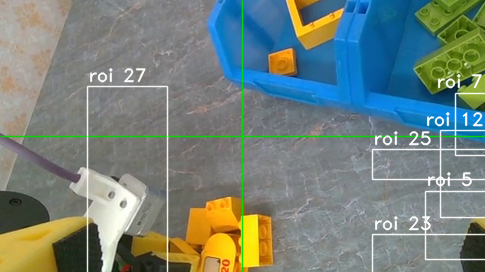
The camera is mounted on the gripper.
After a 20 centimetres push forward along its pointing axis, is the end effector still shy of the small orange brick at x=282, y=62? Yes
